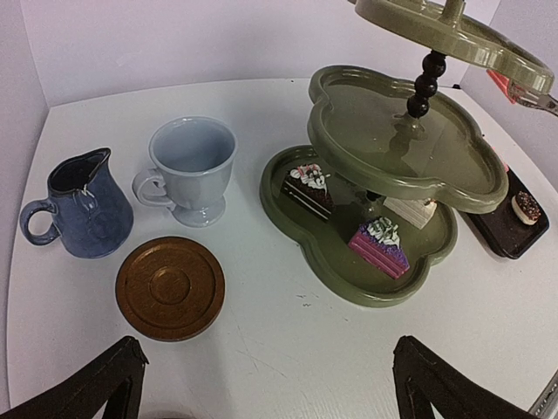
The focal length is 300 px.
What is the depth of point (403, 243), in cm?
34.6
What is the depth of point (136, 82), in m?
0.49
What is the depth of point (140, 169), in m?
0.37
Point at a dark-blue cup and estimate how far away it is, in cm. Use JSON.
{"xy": [88, 205], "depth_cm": 24.7}
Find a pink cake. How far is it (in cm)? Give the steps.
Position in the image: (375, 240)
Opposite edges: (371, 264), (396, 231)
Apparent span = sqrt((396 - 371)^2 + (264 - 231)^2) = 41 px
Actual span ≈ 4.5 cm
Distance from the camera = focal length * actual span / apparent span = 300 * 4.5 / 41 = 32.9 cm
